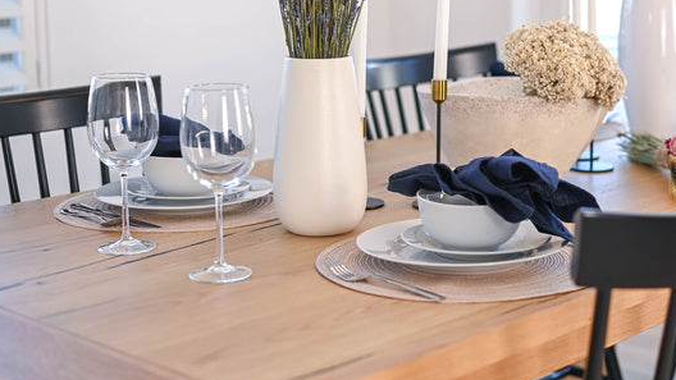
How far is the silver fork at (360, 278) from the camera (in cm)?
124.8
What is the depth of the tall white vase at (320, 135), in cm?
141.4
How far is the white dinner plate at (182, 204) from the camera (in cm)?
161.9
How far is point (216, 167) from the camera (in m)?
1.219
